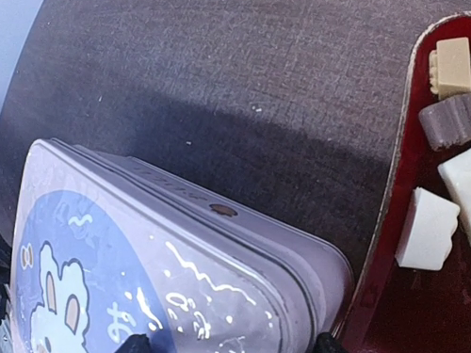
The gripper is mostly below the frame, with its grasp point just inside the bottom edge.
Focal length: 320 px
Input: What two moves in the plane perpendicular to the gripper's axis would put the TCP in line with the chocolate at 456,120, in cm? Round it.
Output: Go 8 centimeters right and 7 centimeters up.
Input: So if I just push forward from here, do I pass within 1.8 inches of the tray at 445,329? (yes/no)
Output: No.
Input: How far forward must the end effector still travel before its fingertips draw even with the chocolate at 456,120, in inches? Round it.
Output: Roughly 1 inch.
